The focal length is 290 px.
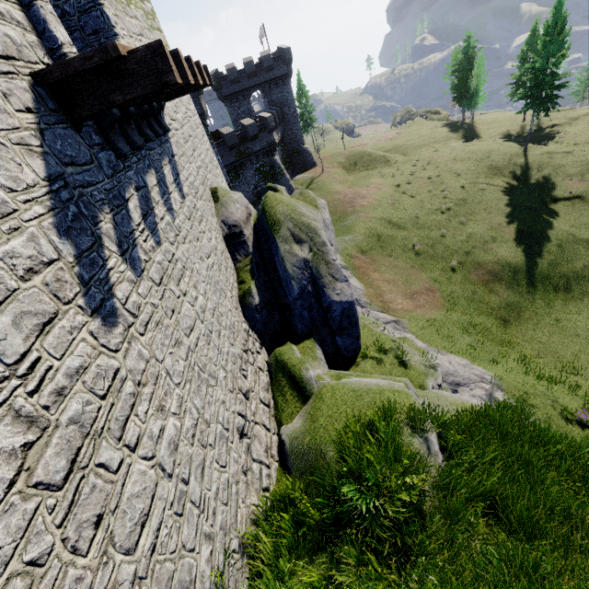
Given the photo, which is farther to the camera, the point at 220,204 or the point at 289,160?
the point at 289,160

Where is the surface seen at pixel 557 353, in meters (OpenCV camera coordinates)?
(18.26, 4.13, 20.47)

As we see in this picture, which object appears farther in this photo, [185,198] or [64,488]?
[185,198]

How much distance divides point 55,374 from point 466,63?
7371 cm

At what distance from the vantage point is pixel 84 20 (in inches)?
267

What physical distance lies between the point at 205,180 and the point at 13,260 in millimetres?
10043

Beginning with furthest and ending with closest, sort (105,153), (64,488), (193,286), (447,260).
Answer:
1. (447,260)
2. (193,286)
3. (105,153)
4. (64,488)

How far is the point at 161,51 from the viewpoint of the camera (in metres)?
4.17

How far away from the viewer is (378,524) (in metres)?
4.92

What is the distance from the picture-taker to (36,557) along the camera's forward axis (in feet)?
7.74

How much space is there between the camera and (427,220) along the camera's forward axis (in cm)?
3100

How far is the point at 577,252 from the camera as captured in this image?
26.0m

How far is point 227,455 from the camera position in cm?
625

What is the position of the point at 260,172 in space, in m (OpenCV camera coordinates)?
(-4.48, -16.25, 39.25)

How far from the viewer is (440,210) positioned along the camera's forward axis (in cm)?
3247

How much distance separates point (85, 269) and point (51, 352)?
1.28 meters

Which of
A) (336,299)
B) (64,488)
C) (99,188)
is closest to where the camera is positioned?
(64,488)

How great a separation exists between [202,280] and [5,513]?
6.18m

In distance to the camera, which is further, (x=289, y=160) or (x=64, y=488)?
(x=289, y=160)

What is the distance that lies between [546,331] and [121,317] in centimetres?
2810

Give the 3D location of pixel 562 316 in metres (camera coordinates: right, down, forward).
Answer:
(20.88, 1.68, 22.92)

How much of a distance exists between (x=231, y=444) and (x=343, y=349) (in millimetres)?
7354

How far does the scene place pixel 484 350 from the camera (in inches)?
767
